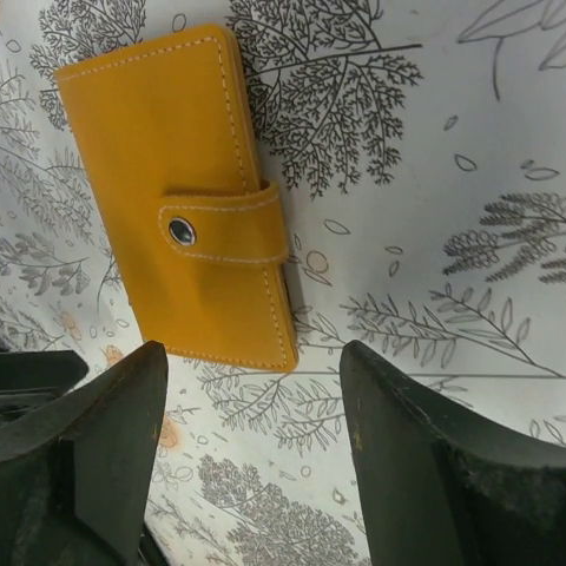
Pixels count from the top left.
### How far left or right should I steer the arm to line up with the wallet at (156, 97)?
Left 2.7 centimetres.

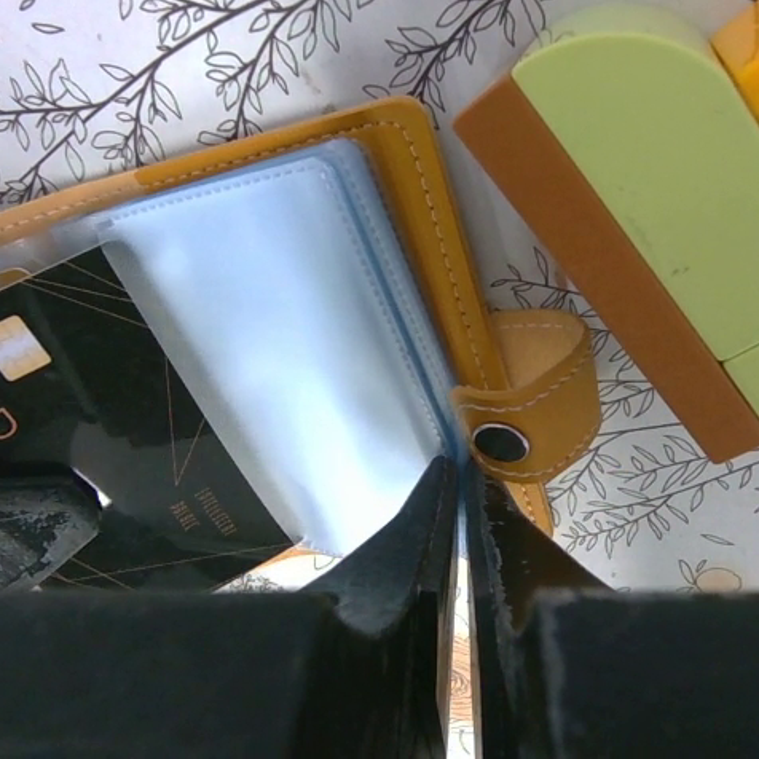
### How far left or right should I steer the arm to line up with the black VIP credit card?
Left 8.4 centimetres.

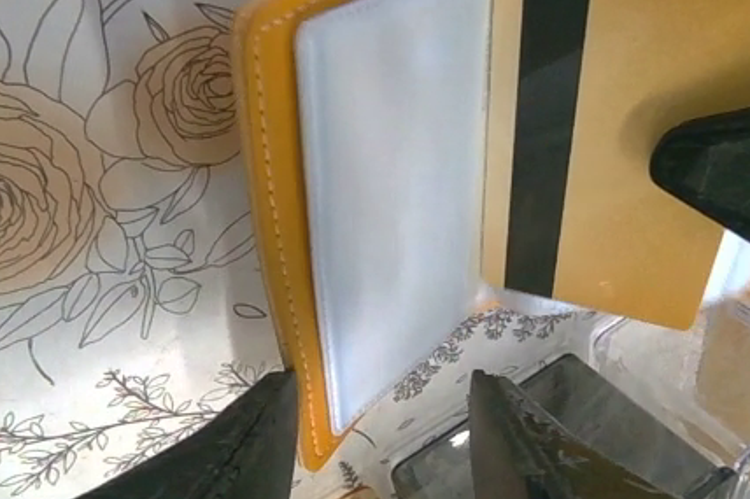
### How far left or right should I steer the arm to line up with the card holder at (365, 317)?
Left 0.5 centimetres.

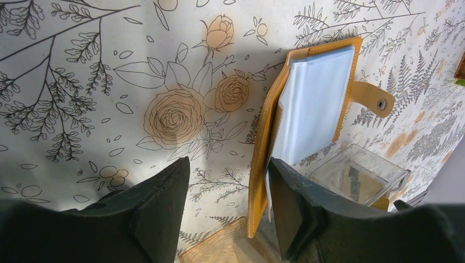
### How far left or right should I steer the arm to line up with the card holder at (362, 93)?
Right 12.1 centimetres.

